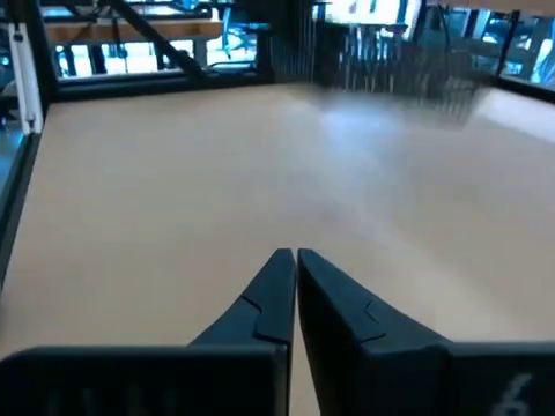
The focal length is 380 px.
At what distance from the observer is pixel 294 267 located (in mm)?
92

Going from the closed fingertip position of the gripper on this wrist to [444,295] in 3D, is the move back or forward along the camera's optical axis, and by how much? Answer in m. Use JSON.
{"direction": "forward", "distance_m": 0.125}

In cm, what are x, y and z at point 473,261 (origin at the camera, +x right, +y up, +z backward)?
(13.6, -3.7, -26.3)

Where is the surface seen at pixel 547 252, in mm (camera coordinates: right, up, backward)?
(195, -32, -274)

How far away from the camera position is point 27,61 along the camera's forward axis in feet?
1.468

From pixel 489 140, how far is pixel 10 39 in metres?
0.593

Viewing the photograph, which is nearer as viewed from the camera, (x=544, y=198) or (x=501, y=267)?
(x=501, y=267)

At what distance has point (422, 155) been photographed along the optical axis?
0.414 metres

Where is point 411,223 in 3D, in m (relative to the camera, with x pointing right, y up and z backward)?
(0.106, -0.012, -0.301)

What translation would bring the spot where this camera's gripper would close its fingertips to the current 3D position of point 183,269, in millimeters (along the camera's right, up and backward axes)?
(-70, -22, -139)

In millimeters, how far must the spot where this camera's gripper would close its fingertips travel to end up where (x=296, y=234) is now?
176

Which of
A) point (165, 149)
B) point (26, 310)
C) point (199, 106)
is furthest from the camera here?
point (199, 106)

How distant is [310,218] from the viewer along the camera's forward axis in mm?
304

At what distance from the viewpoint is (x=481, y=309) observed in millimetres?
226

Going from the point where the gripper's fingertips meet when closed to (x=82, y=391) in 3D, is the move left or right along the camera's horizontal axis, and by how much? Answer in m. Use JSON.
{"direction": "left", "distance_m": 0.026}

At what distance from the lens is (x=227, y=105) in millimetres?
553

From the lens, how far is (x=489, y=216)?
0.312 m

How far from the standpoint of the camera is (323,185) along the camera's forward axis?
352mm

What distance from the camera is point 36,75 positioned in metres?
0.487

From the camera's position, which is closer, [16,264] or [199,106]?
[16,264]

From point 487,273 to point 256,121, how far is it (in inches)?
13.15

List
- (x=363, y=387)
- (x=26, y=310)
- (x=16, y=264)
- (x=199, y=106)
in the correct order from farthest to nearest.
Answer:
1. (x=199, y=106)
2. (x=16, y=264)
3. (x=26, y=310)
4. (x=363, y=387)

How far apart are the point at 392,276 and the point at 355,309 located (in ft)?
0.618

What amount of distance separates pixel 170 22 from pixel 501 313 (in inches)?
60.11

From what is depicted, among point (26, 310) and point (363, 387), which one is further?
point (26, 310)

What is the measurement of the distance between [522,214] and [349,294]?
1.003 ft

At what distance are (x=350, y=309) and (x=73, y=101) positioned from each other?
23.75 inches
